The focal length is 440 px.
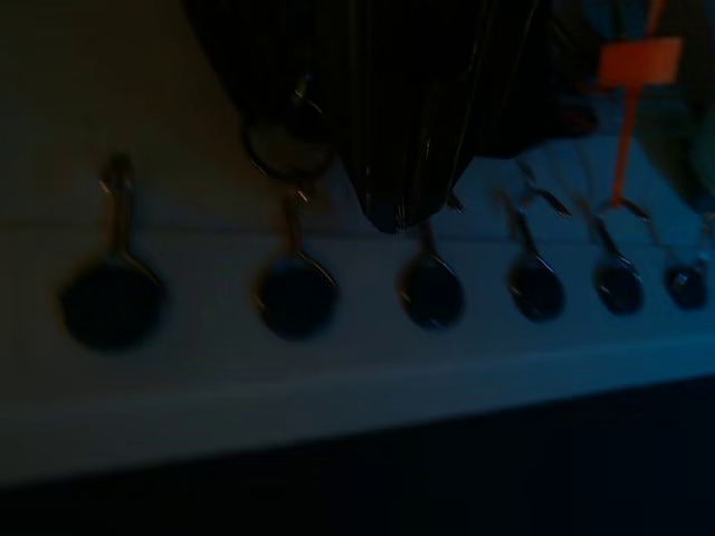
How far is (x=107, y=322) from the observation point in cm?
10.3

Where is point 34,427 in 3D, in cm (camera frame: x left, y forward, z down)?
(7.0, 9.5, 3.3)

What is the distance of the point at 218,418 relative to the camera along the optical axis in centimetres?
10.9

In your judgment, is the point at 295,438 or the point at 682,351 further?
the point at 682,351

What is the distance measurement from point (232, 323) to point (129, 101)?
63 millimetres

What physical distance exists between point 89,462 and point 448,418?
0.307 ft

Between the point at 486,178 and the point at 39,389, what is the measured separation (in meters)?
0.146

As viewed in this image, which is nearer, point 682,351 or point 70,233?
point 70,233

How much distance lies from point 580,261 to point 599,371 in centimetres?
4.1

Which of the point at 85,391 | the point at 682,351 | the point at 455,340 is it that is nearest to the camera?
the point at 85,391

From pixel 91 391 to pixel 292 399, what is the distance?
4.7 centimetres

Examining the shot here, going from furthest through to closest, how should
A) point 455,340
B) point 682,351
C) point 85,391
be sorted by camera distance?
point 682,351 → point 455,340 → point 85,391

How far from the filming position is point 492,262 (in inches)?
5.95

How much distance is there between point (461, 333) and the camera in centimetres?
14.0

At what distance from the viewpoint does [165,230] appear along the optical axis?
112mm

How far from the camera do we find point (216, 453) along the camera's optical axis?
108 millimetres

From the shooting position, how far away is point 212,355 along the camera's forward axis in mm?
111

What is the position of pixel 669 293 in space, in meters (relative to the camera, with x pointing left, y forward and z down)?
(-0.131, 0.184, 0.007)

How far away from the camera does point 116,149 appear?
0.110 m

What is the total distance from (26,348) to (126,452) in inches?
1.25

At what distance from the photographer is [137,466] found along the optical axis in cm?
10.1

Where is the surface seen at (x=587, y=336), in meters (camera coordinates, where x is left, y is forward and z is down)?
(-0.084, 0.160, 0.022)

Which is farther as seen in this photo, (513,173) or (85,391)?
(513,173)
